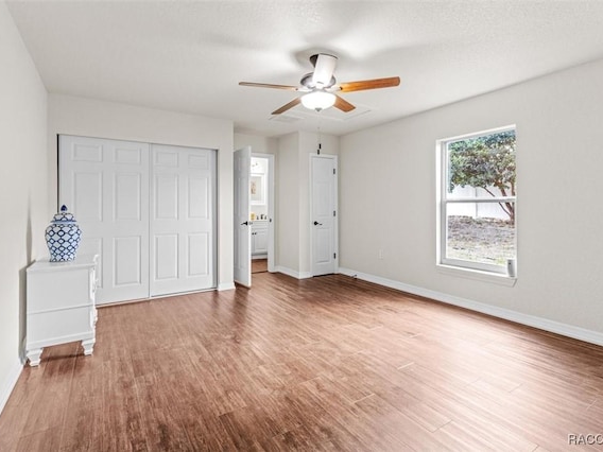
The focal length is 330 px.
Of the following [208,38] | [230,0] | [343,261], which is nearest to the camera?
[230,0]

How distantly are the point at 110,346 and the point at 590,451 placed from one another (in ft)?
11.0

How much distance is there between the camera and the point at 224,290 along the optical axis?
4.89m

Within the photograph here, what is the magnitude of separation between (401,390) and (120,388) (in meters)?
1.86

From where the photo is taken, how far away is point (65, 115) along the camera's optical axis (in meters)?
3.87

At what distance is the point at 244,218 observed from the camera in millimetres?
5163

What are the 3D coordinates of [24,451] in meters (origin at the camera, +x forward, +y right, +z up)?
(1.66, -1.35, -1.11)

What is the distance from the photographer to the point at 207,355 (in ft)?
8.96

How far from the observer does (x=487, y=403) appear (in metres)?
2.01

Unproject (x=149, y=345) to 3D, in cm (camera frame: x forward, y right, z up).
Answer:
(295, -133, -105)

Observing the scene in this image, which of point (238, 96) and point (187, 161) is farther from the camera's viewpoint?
point (187, 161)

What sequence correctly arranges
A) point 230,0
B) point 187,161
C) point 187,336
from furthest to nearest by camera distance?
1. point 187,161
2. point 187,336
3. point 230,0

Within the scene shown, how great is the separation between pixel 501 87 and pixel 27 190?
4.60m

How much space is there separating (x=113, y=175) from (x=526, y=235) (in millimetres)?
4760

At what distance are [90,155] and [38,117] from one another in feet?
2.50

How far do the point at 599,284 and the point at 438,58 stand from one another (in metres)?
2.41

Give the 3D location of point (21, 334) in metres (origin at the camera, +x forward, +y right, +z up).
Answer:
(2.60, -2.14, -0.83)

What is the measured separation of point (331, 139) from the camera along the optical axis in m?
6.00

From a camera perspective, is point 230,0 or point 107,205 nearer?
point 230,0

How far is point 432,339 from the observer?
3.03 m

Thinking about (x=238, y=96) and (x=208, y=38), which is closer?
(x=208, y=38)

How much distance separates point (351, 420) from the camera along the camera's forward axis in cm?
187

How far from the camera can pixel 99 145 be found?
13.4 ft
